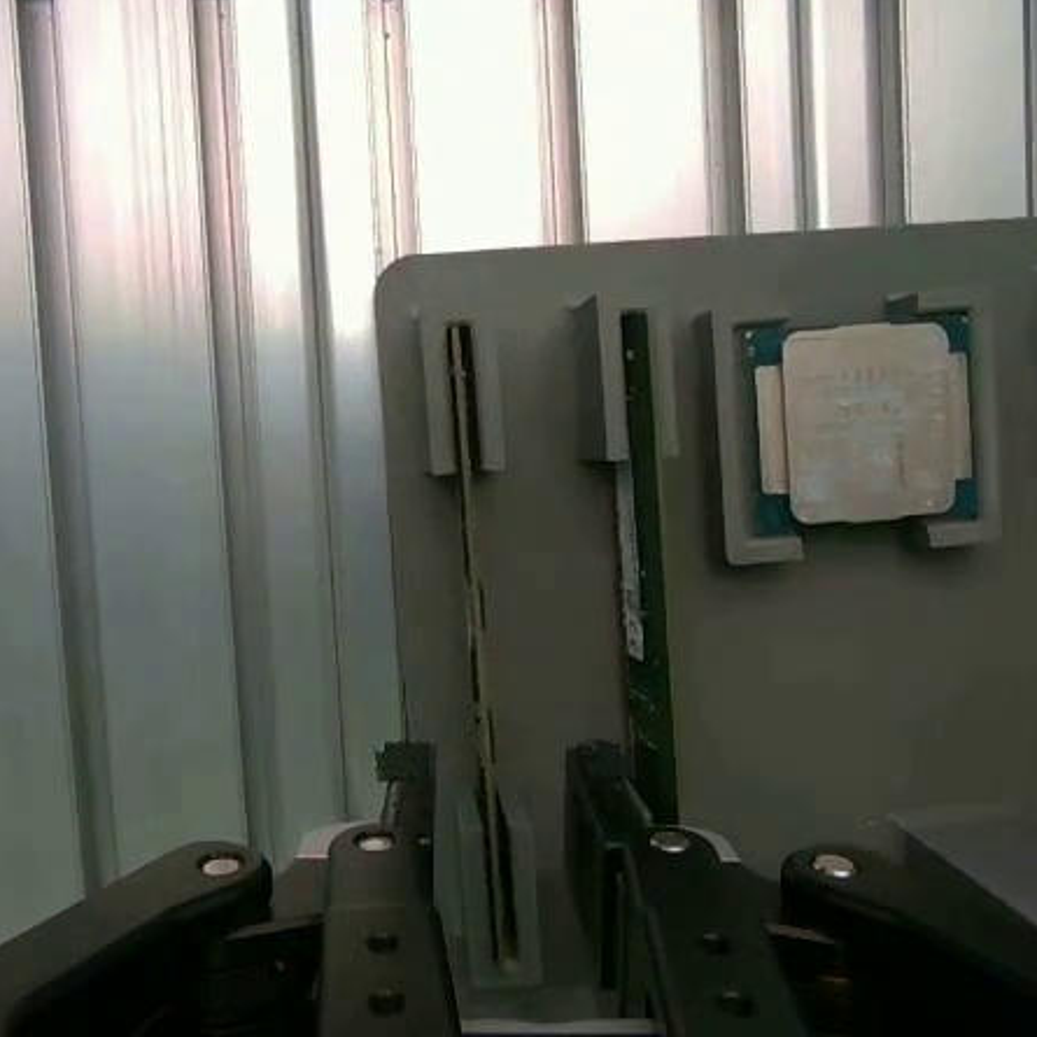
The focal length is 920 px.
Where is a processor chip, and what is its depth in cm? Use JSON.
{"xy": [870, 390], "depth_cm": 20.2}
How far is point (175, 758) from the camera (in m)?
0.218
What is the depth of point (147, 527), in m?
0.215
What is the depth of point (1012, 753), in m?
0.222
